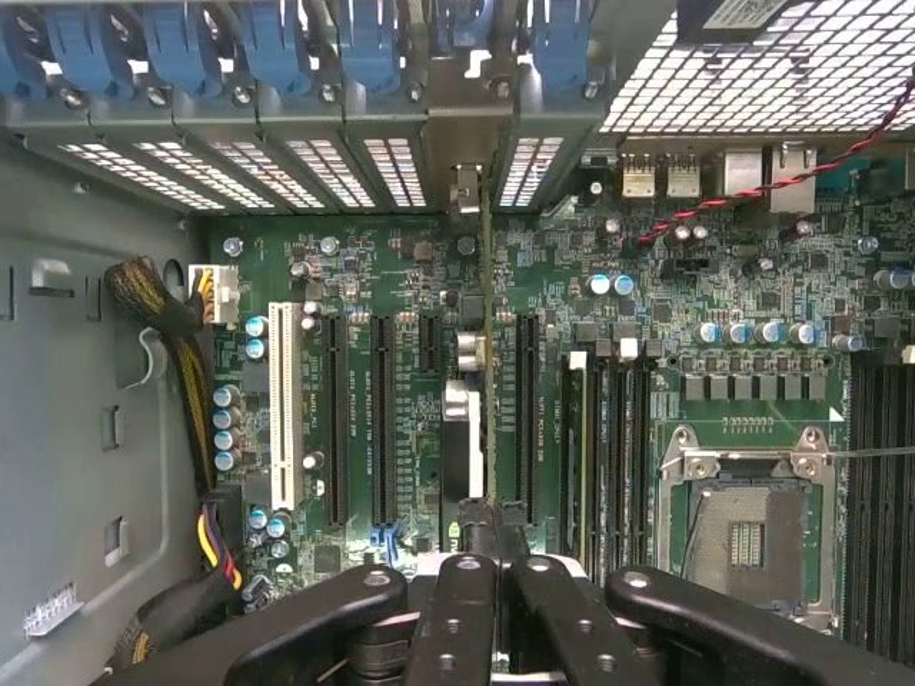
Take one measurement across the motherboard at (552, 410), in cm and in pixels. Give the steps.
Real size ≈ 27.3 cm
Edge pixels: (218, 410), (858, 410)
Size in pixels = 858 − 218 = 640 px
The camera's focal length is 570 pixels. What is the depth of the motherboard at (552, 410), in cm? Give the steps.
Distance = focal length × real size ÷ size in pixels = 570 × 27.3 ÷ 640 = 24.3 cm
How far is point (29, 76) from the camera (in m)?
0.124
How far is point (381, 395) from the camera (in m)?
0.239
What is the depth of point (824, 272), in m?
0.238
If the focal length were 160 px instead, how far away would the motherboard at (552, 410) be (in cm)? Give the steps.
Distance = focal length × real size ÷ size in pixels = 160 × 27.3 ÷ 640 = 6.8 cm
